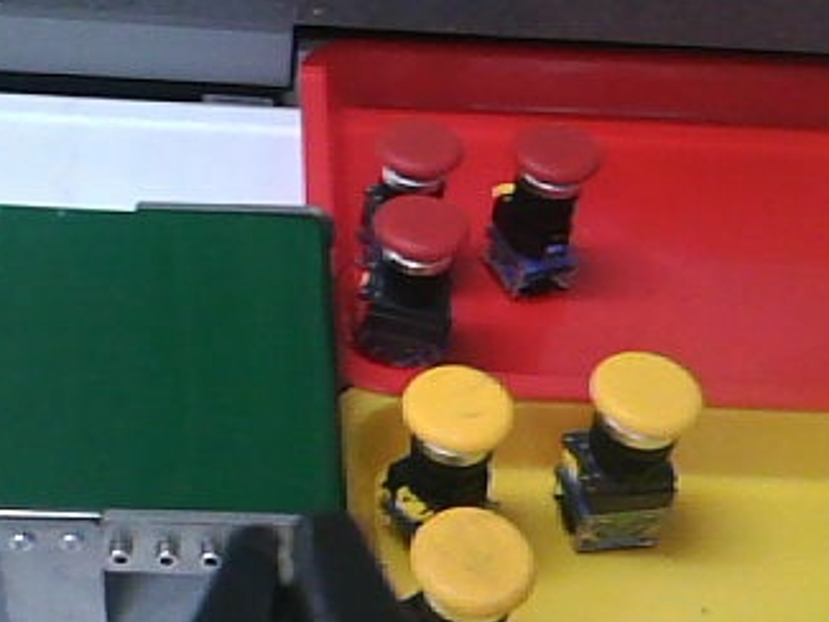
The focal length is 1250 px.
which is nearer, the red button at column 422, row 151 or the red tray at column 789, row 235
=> In the depth comparison of the red button at column 422, row 151 and the red tray at column 789, row 235, the closer one is the red button.
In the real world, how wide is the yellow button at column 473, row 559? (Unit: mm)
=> In reality, the yellow button at column 473, row 559 is 36 millimeters wide.
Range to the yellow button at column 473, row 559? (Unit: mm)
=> From the viewpoint of this photo, the yellow button at column 473, row 559 is 379 millimeters away.
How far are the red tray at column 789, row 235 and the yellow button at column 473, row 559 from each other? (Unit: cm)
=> Measured point to point, the red tray at column 789, row 235 and the yellow button at column 473, row 559 are 32.0 centimeters apart.
